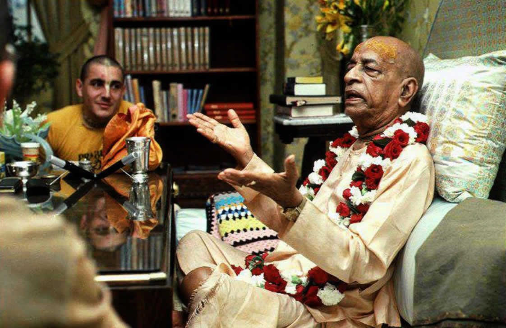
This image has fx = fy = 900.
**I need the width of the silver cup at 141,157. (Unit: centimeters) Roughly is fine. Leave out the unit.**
6

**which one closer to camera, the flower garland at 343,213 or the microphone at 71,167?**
flower garland

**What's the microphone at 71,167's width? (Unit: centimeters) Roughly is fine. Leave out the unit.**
3

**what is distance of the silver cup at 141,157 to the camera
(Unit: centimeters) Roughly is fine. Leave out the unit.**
295

